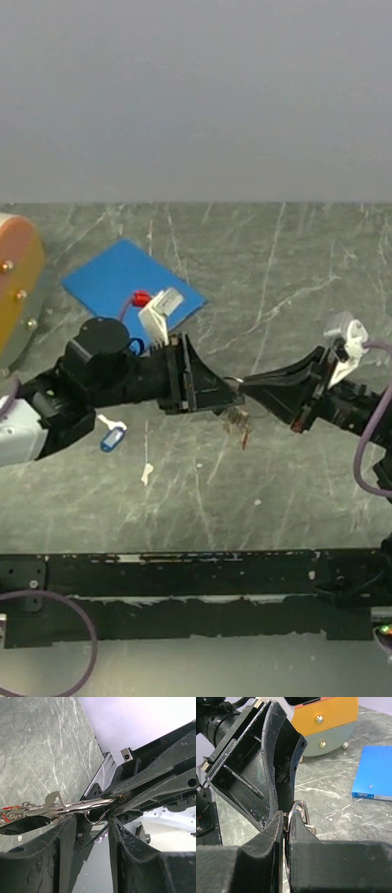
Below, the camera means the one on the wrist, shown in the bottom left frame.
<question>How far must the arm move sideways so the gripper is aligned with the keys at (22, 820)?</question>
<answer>Left 55 mm.</answer>
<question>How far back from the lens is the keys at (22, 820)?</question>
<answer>142 mm.</answer>
